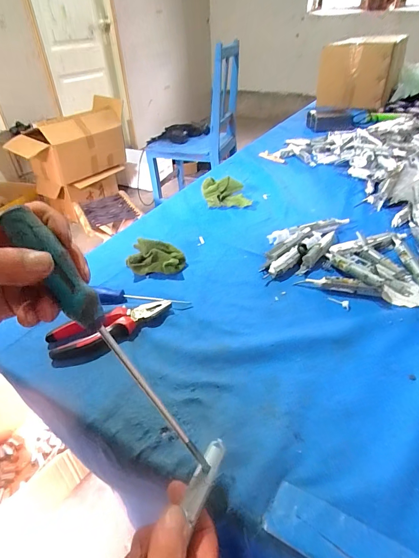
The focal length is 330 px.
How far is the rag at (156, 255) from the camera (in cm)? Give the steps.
Opposite edges: (126, 258), (186, 266)
True span across the view ~ 9.8 cm
Apparent span = sqrt((186 - 126)**2 + (266 - 258)**2) = 61 px
Depth = focal length * true span / apparent span = 330 * 9.8 / 61 = 53.0 cm
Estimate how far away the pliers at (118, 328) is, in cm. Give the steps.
Opposite edges: (47, 346), (172, 306)
True span across the view ~ 17.1 cm
Apparent span = sqrt((172 - 47)**2 + (346 - 306)**2) = 131 px
Depth = focal length * true span / apparent span = 330 * 17.1 / 131 = 43.1 cm
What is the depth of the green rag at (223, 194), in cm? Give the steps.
Opposite edges: (205, 201), (251, 201)
True span across the view ~ 10.1 cm
Apparent span = 251 - 205 = 46 px
Depth = focal length * true span / apparent span = 330 * 10.1 / 46 = 72.5 cm
